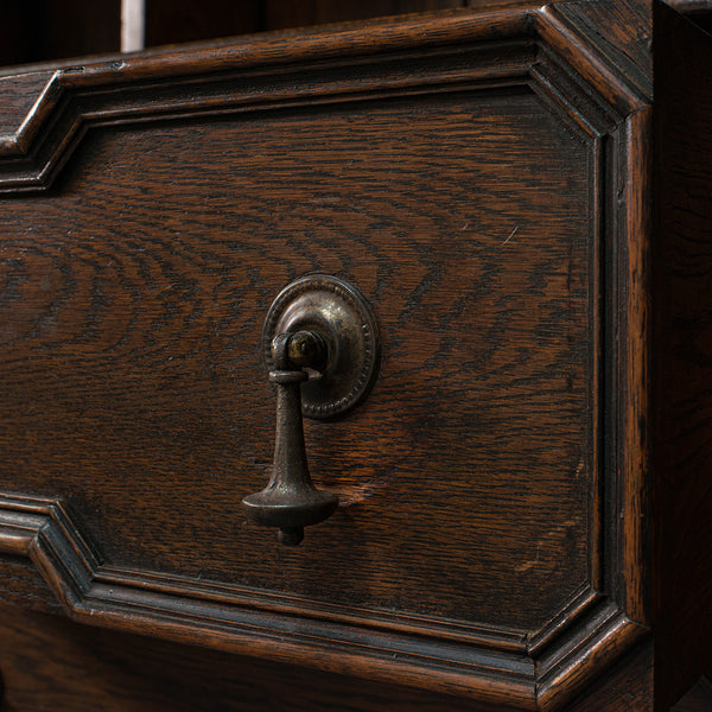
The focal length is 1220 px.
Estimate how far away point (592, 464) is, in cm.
28.9
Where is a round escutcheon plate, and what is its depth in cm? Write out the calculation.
Location: (339, 338)
Opposite edges: (307, 274), (350, 408)
Apparent span = sqrt((350 - 307)^2 + (408 - 274)^2) = 141 px
Real span ≈ 3.6 cm
Depth = focal length * real span / apparent span = 1220 * 3.6 / 141 = 31.1 cm
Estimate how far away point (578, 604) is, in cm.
29.2
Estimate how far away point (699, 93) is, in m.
0.308
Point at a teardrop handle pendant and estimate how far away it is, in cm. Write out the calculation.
Location: (332, 391)
Opposite edges: (283, 542), (332, 277)
Apparent span = sqrt((332 - 283)^2 + (542 - 277)^2) = 269 px
Real span ≈ 6.9 cm
Depth = focal length * real span / apparent span = 1220 * 6.9 / 269 = 31.3 cm
